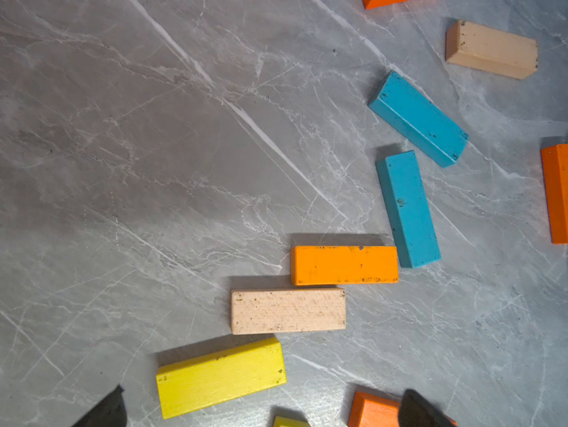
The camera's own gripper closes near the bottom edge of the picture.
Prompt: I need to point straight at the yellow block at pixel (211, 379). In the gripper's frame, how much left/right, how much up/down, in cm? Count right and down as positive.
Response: [-3.7, 7.6]

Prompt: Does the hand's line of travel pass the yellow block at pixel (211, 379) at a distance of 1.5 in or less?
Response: No

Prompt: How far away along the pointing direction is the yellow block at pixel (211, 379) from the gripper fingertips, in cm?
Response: 7.3

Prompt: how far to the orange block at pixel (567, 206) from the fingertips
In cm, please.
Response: 34.5

